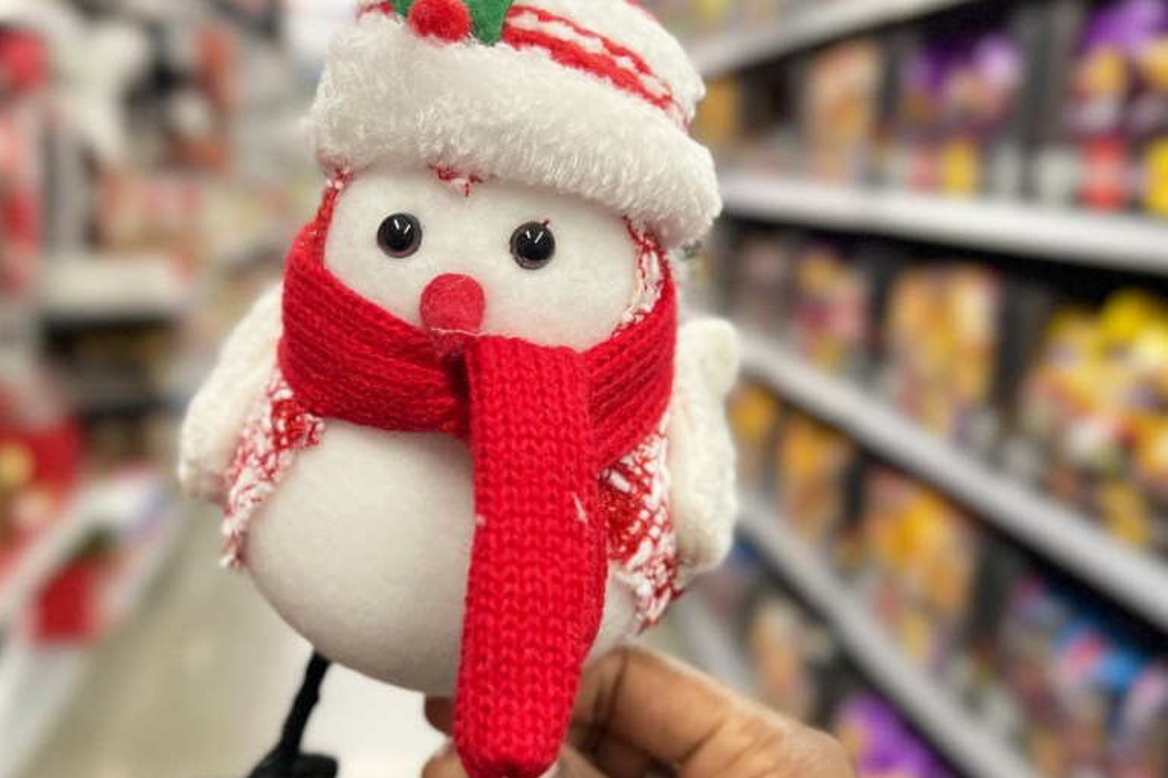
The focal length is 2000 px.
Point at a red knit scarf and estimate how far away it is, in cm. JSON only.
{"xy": [515, 482], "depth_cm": 36.5}
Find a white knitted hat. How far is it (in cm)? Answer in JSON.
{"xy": [515, 81], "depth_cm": 36.6}
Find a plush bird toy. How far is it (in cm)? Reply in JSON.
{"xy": [470, 390], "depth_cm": 37.5}
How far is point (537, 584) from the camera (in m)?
0.359
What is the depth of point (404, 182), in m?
0.383
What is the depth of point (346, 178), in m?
0.394
